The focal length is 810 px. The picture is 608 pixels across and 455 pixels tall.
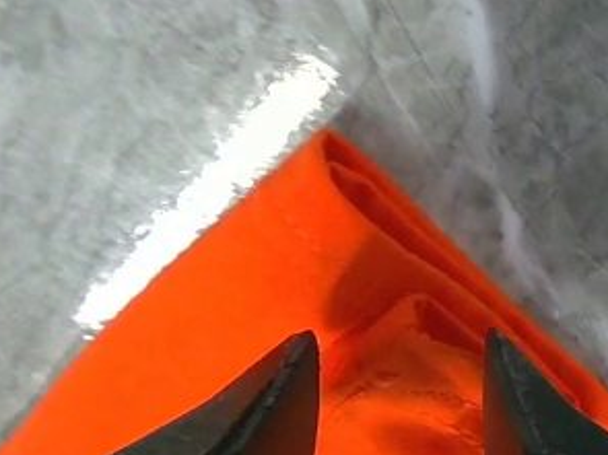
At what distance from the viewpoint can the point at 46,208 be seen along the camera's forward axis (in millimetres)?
179

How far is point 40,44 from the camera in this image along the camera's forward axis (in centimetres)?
16.6

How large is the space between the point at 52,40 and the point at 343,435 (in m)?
0.10

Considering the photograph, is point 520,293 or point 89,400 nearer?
point 520,293

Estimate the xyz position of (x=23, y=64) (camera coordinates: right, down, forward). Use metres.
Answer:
(-0.054, -0.032, 0.169)

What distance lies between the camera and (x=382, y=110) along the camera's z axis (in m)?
0.15

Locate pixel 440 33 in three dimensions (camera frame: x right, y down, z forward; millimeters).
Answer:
(24, -35, 144)

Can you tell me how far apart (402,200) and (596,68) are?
4.3cm

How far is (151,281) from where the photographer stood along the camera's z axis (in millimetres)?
179

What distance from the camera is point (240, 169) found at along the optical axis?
164 millimetres

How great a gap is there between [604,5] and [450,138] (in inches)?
1.42

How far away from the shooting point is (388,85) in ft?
0.49

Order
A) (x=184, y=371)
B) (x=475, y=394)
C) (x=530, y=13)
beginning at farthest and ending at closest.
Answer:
(x=184, y=371)
(x=475, y=394)
(x=530, y=13)

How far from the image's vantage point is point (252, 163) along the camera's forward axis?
0.16m

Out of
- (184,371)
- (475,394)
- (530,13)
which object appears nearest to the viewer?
(530,13)

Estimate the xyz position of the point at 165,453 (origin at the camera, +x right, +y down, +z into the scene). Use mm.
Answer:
(-15, 26, 93)

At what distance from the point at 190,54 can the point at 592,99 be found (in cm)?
7.5

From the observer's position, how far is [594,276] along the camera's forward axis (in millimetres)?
152

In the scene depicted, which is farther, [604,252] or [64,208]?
[64,208]

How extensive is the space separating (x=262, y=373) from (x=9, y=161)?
84mm

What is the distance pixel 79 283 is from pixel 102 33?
5.5 cm

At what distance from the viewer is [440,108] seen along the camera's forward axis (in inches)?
5.85
